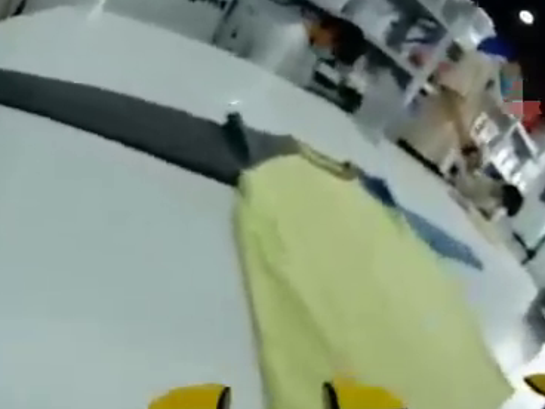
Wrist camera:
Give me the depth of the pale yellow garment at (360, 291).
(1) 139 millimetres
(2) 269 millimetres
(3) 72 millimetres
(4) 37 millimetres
(2) 269 millimetres
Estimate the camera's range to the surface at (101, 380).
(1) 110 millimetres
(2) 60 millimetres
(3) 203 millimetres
(1) 110 millimetres
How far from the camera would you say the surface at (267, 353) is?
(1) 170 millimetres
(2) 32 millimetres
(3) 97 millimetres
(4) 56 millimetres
(1) 170 millimetres
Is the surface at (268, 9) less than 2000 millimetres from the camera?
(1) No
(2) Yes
(1) No
